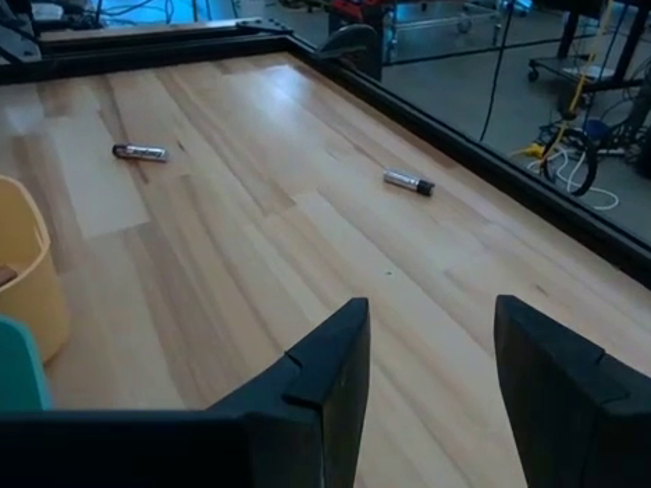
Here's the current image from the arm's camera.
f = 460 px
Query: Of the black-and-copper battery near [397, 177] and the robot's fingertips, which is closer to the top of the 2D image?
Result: the black-and-copper battery near [397, 177]
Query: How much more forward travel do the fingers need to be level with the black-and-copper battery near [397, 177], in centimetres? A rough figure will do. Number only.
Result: 27
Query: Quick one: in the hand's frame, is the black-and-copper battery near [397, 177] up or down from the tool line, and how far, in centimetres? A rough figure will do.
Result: down: 3
